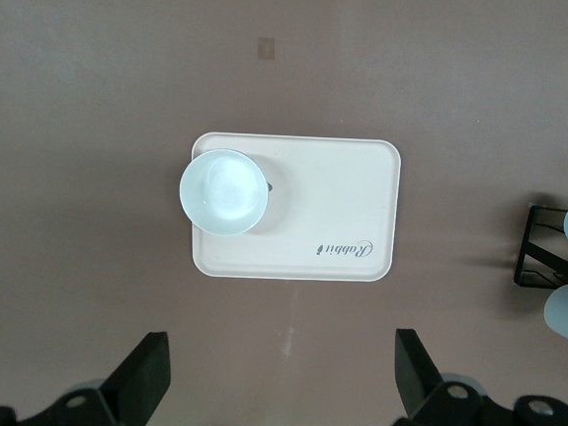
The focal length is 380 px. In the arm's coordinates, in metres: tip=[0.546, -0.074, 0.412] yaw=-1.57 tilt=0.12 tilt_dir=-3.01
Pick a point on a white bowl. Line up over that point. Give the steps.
White bowl: at (223, 192)
Going straight down, the gripper lands at: (296, 177)
Error right in the image ≈ -0.106 m
Error up in the image ≈ -0.016 m
Image right, in the arm's axes = (cos(yaw), sin(yaw)) = (cos(-1.57), sin(-1.57)) = (0.001, -1.000)
Image up, in the arm's axes = (-sin(yaw), cos(yaw)) = (1.000, 0.001)
Move = error right × image right + error up × image up = -0.106 × (0.001, -1.000) + (-0.016) × (1.000, 0.001) = (-0.016, 0.106) m
Target = tip + move = (0.546, -0.074) + (-0.016, 0.106) = (0.530, 0.032) m
Distance to move = √((-0.016)² + 0.106²) = 0.107 m
Lined up to begin with (within 0.02 m)? 0.107 ≥ 0.02, so no
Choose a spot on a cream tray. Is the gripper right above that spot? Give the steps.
Cream tray: at (325, 209)
Going straight down, the gripper lands at: (296, 177)
Error right in the image ≈ 0.042 m
Error up in the image ≈ -0.049 m
Image right, in the arm's axes = (cos(yaw), sin(yaw)) = (cos(-1.57), sin(-1.57)) = (0.001, -1.000)
Image up, in the arm's axes = (-sin(yaw), cos(yaw)) = (1.000, 0.001)
Move = error right × image right + error up × image up = 0.042 × (0.001, -1.000) + (-0.049) × (1.000, 0.001) = (-0.049, -0.042) m
Target = tip + move = (0.546, -0.074) + (-0.049, -0.042) = (0.497, -0.116) m
Distance to move = √((-0.049)² + (-0.042)²) = 0.065 m
Lined up (within 0.02 m)? 0.065 ≥ 0.02, so no
